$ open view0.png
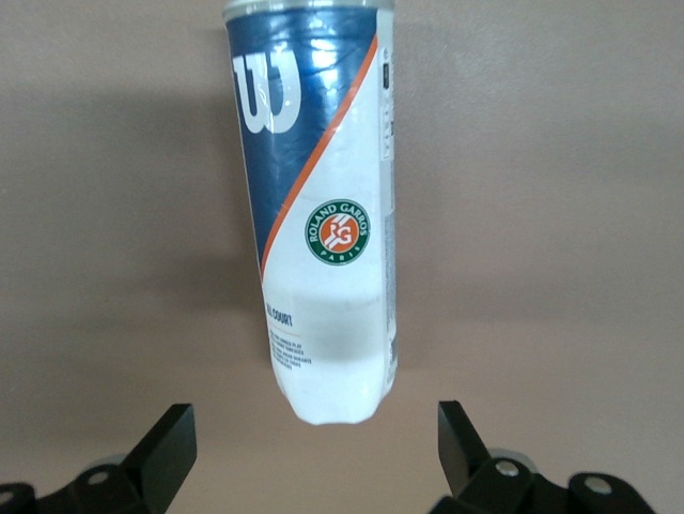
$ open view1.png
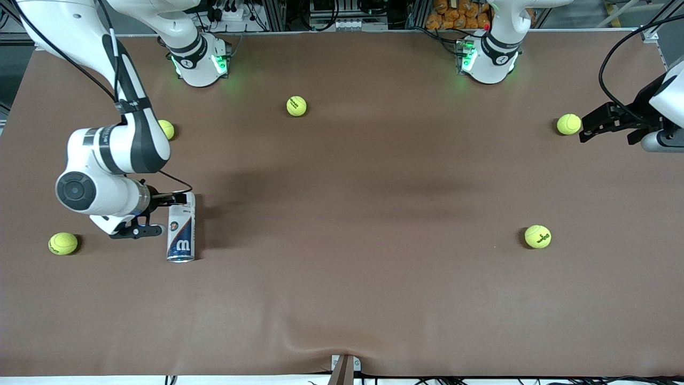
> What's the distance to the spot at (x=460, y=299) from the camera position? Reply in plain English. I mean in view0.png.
Relative to the camera, the spot at (x=460, y=299) sits at a depth of 28.0 cm.
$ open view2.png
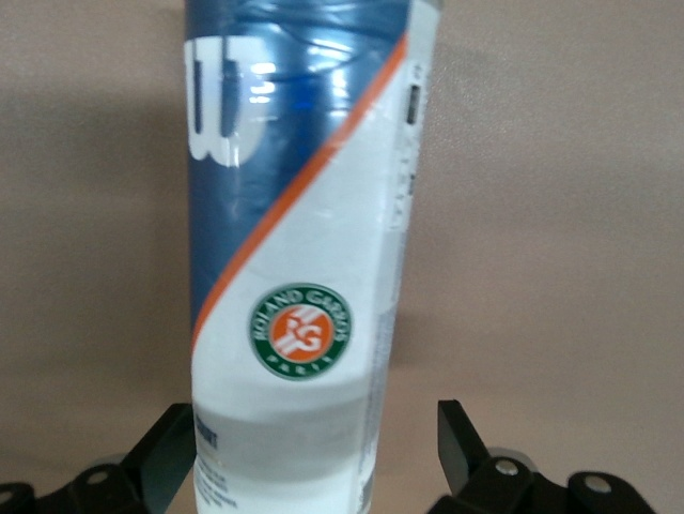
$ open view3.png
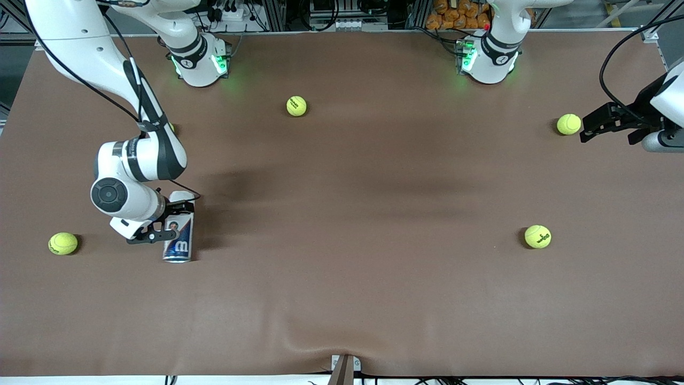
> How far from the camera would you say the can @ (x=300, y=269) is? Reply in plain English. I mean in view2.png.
The depth of the can @ (x=300, y=269) is 10.6 cm.
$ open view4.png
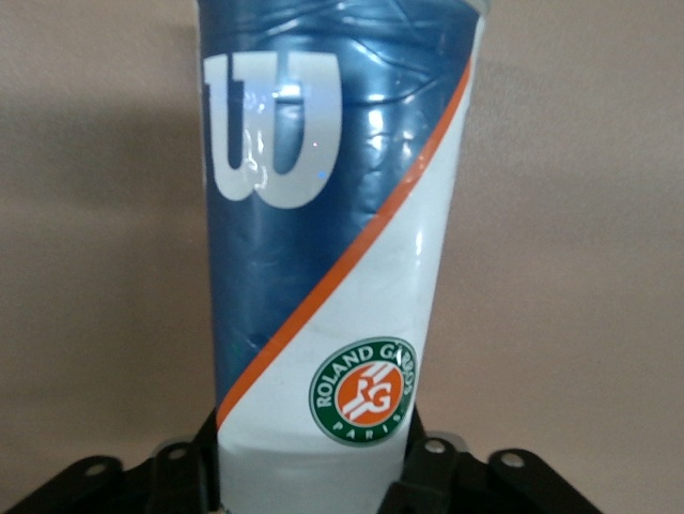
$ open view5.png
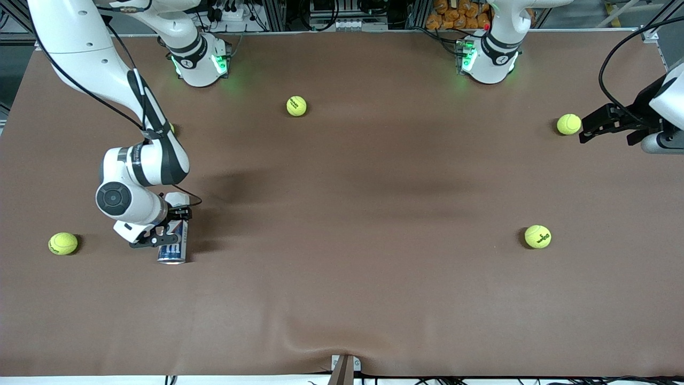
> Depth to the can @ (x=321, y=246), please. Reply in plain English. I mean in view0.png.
The can @ (x=321, y=246) has a depth from the camera of 18.7 cm.
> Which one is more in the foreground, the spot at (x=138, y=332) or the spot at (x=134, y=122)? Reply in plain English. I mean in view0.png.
For the spot at (x=138, y=332) versus the spot at (x=134, y=122), closer to the camera is the spot at (x=134, y=122).
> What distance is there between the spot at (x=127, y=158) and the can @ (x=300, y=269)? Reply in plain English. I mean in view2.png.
Going straight from the spot at (x=127, y=158) to the can @ (x=300, y=269) covers 10.4 cm.
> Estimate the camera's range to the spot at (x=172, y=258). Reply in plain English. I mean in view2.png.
The spot at (x=172, y=258) lies at roughly 17.8 cm from the camera.
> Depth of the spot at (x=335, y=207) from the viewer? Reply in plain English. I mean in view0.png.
The estimated depth of the spot at (x=335, y=207) from the camera is 18.0 cm.
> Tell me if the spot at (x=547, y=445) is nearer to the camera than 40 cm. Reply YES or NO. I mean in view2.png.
YES.
